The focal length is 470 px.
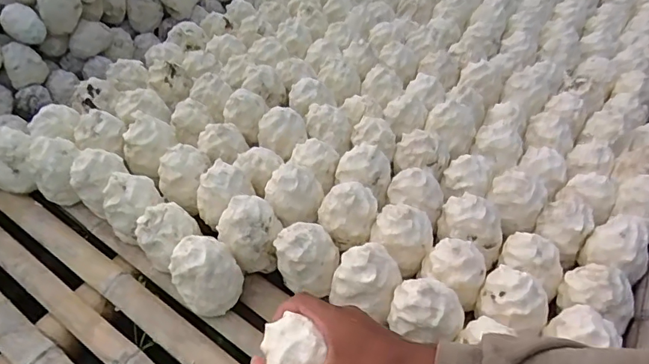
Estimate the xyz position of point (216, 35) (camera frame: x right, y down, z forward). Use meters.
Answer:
(-0.234, -0.319, 1.015)

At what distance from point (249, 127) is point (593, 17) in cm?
88.7

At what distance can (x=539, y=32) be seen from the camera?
1.068 metres

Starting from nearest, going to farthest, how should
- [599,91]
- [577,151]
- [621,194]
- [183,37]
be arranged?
[621,194], [577,151], [599,91], [183,37]

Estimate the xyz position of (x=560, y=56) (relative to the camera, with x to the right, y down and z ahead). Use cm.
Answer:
(48.9, -26.0, 97.1)

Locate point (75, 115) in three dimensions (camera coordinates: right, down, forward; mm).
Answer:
(-431, -115, 808)

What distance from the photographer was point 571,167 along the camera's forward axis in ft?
2.642

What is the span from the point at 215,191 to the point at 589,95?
71.4 cm

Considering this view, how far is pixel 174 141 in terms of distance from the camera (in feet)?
2.561

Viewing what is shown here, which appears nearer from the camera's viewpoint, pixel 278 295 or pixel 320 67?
pixel 278 295

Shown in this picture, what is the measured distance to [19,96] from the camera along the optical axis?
86.4 cm

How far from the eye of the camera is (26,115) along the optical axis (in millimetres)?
869

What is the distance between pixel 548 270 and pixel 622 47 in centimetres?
66.8

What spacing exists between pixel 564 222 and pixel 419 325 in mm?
281

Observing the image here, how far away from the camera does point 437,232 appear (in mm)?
721

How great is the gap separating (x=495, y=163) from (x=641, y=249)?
0.800 feet

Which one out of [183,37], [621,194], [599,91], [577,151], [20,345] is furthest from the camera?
[183,37]

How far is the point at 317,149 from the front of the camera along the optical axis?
29.38 inches

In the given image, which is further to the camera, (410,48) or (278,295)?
(410,48)

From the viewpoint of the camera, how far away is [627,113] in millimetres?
835

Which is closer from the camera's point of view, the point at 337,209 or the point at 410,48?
the point at 337,209

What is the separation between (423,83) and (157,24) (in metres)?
0.608

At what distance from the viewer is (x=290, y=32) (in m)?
1.000
